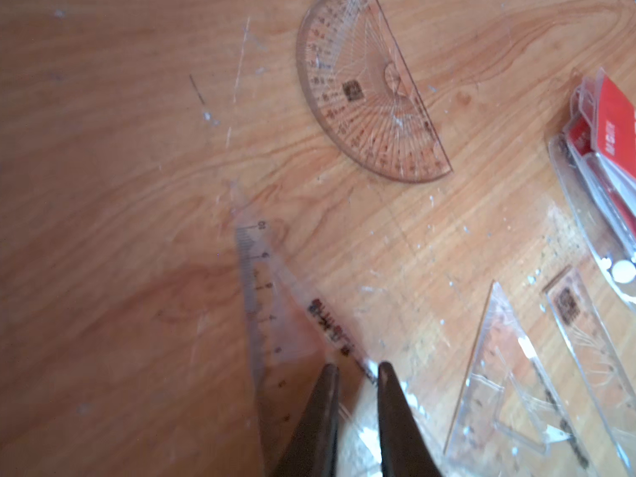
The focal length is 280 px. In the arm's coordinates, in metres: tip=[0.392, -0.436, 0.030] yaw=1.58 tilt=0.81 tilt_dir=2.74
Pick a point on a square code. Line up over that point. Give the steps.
Square code: at (567, 304)
Spot straight below the gripper: (347, 371)
Error right in the image: about 0.124 m
Error up in the image: about 0.020 m
Image right, in the arm's axes = (cos(yaw), sin(yaw)) = (cos(1.58), sin(1.58)) = (-0.009, 1.000)
Image up, in the arm's axes = (-sin(yaw), cos(yaw)) = (-1.000, -0.009)
Move = error right * image right + error up * image up = 0.124 * (-0.009, 1.000) + 0.020 * (-1.000, -0.009) = (-0.021, 0.124) m
New position = tip + move = (0.392, -0.436) + (-0.021, 0.124) = (0.371, -0.312) m
Distance to move = sqrt((-0.021)^2 + 0.124^2) = 0.126 m
Lined up before moving (within 0.02 m)? 0.126 >= 0.02, so no
